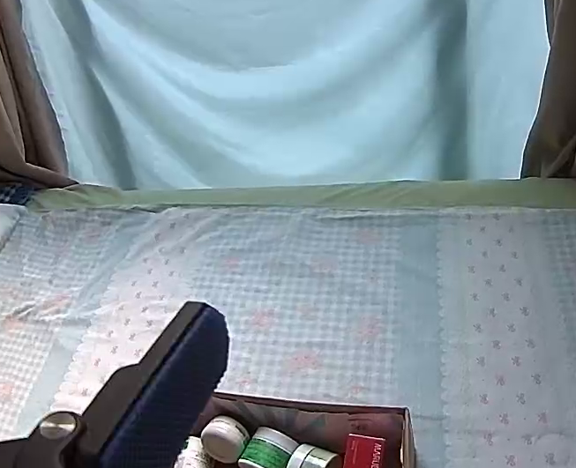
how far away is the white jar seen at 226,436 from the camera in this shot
62.4 cm
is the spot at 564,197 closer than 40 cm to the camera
no
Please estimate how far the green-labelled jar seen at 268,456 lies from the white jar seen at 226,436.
5.7 cm
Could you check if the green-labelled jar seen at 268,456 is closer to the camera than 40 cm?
no
